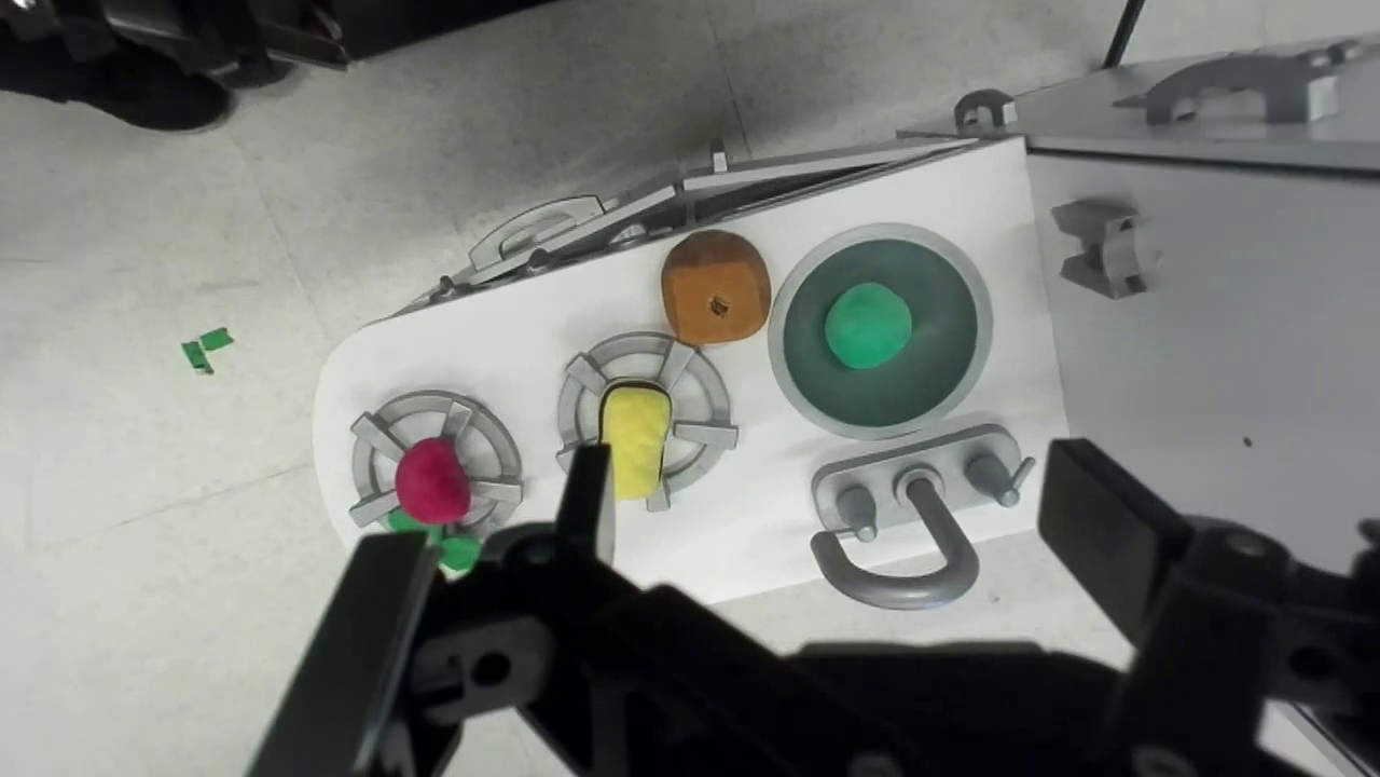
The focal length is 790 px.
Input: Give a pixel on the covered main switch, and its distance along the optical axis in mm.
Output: not in the image
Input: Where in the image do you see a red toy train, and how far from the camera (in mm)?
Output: not in view
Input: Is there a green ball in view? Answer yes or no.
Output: yes
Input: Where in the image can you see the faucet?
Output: (901, 591)
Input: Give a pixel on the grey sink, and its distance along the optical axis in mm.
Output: (863, 407), 595 mm
